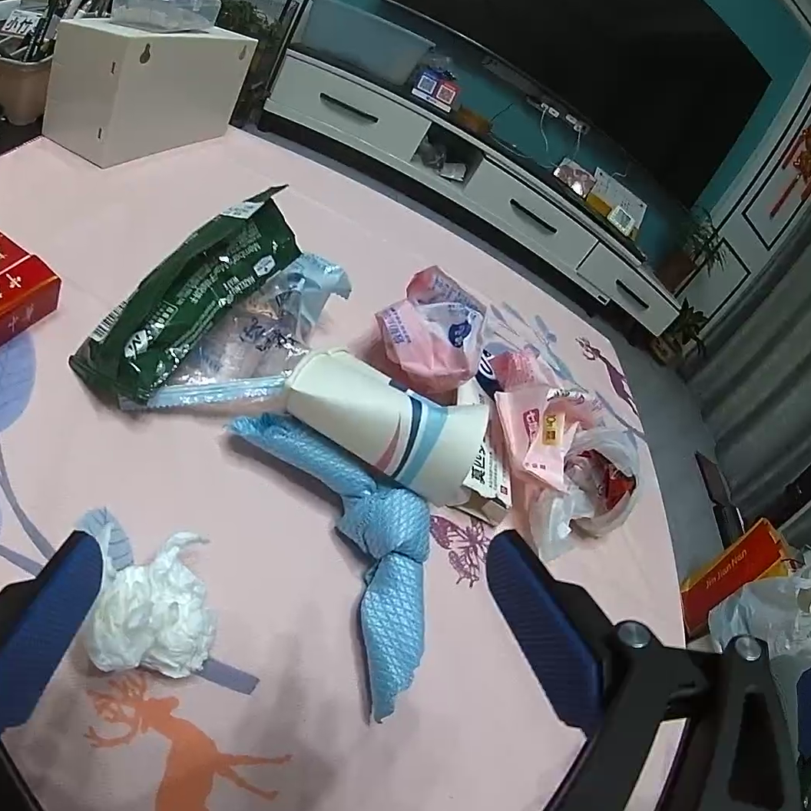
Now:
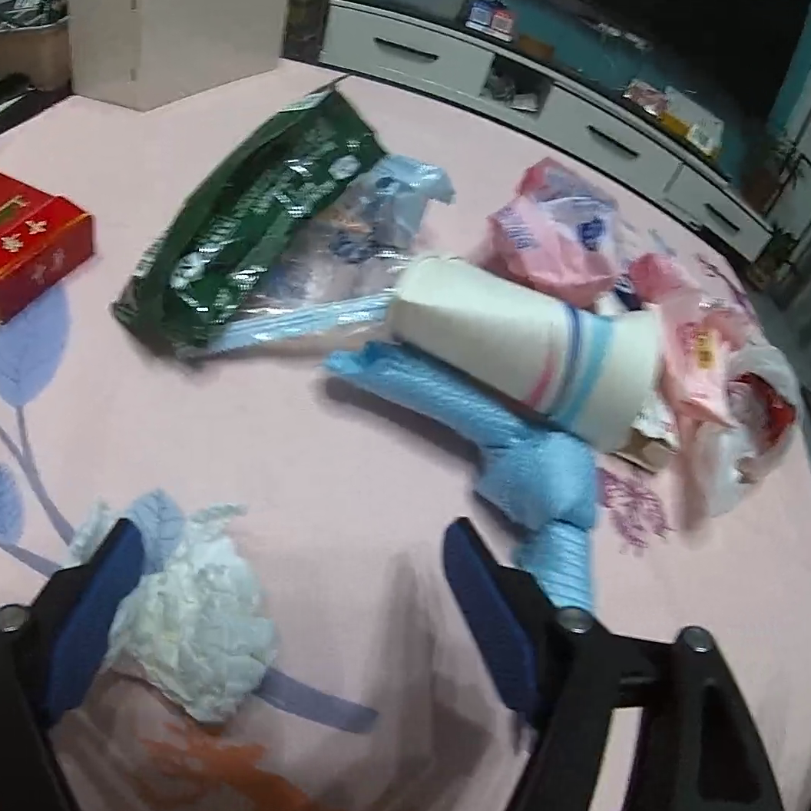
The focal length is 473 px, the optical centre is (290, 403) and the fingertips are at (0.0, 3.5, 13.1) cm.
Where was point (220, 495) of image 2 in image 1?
[151, 517]
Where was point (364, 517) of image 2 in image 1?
[255, 540]
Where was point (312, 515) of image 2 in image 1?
[217, 536]
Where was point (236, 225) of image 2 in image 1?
[176, 311]
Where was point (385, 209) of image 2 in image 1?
[292, 300]
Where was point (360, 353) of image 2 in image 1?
[258, 420]
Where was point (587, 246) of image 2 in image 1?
[454, 343]
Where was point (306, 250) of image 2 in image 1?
[226, 331]
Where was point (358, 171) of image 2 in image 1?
[275, 269]
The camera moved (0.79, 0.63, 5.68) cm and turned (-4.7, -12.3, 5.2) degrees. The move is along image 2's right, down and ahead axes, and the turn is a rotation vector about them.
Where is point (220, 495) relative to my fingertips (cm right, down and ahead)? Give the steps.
Match in image 1: (151, 517)
Lens distortion: too large to triangulate
Depth by eye: about 14.3 cm
Right of the camera = (x - centre x) * depth / focal length = (220 - 290) * 14.3 / 473 = -2.1 cm
Down from the camera = (y - centre y) * depth / focal length = (495 - 403) * 14.3 / 473 = 2.8 cm
Offset = (right, down, depth) - fingertips = (-2.1, 2.8, 14.3) - (0.0, 3.5, 13.1) = (-2.1, -0.7, 1.2) cm
Between the fingers? maybe
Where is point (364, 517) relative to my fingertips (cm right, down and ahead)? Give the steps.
Match in image 1: (255, 540)
Lens distortion: too large to triangulate
Depth by eye: about 14.5 cm
Right of the camera = (x - centre x) * depth / focal length = (364 - 290) * 14.5 / 473 = 2.3 cm
Down from the camera = (y - centre y) * depth / focal length = (517 - 403) * 14.5 / 473 = 3.5 cm
Offset = (right, down, depth) - fingertips = (2.3, 3.5, 14.5) - (0.0, 3.5, 13.1) = (2.3, 0.0, 1.4) cm
Between the fingers? maybe
